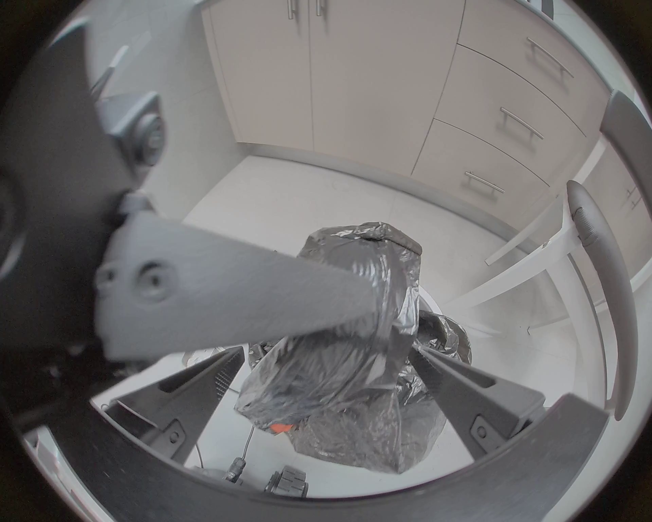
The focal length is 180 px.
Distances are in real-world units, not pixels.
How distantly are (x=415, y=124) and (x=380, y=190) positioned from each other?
0.991 ft

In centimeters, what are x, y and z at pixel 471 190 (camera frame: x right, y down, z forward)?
(49.7, -24.1, 47.3)

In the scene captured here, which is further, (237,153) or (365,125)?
(237,153)

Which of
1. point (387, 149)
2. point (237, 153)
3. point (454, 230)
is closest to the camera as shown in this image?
point (387, 149)

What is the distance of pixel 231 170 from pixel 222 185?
0.108 meters

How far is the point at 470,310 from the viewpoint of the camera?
1.490 ft

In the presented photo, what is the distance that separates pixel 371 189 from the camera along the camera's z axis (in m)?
0.680

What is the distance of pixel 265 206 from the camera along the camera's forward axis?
2.069ft

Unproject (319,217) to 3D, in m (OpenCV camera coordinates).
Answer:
(-0.026, -0.154, 0.607)

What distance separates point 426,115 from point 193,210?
0.916 metres

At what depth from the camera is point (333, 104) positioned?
0.436 m

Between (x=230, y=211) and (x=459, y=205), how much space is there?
3.012 ft

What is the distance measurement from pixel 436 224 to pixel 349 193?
0.362 meters

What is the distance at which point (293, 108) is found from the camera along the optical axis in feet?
1.591

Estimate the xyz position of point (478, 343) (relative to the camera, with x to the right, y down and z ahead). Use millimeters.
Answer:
(472, 255, 405)

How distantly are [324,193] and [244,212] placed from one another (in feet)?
1.043

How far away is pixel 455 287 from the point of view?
1.610 ft

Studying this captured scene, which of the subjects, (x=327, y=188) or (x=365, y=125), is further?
(x=327, y=188)

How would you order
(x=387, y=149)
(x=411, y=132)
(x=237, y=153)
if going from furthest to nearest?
(x=237, y=153) > (x=387, y=149) > (x=411, y=132)

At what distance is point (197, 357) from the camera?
37.2 centimetres

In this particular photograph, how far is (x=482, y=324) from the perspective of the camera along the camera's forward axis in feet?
1.413

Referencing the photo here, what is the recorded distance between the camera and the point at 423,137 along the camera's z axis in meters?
0.418

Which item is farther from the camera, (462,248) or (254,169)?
(254,169)
